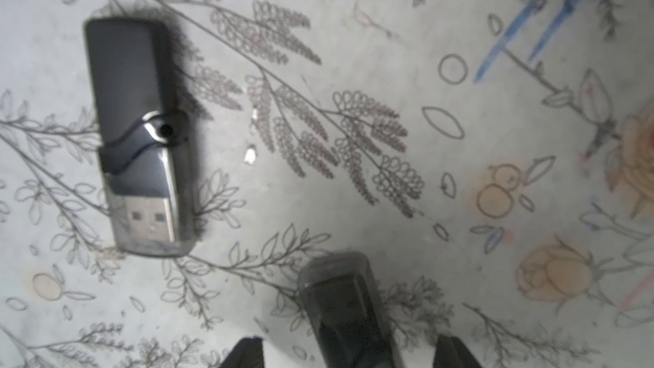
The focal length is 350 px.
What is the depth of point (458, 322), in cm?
9.9
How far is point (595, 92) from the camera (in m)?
0.078
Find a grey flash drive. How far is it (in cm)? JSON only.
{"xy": [129, 46], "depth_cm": 7.5}
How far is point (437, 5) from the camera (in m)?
0.075
